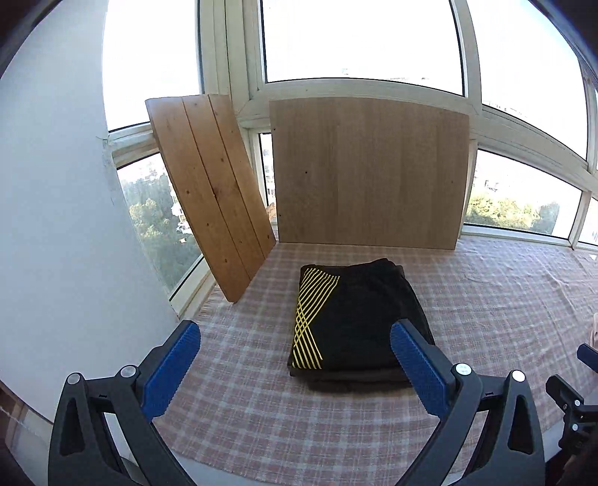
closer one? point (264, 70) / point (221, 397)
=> point (221, 397)
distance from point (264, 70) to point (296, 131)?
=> 0.234 m
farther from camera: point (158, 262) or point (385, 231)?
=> point (385, 231)
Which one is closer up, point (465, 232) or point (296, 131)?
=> point (296, 131)
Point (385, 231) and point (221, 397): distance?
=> 0.563 m
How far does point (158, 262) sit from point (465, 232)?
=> 0.913 m
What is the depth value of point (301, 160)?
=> 0.575 m
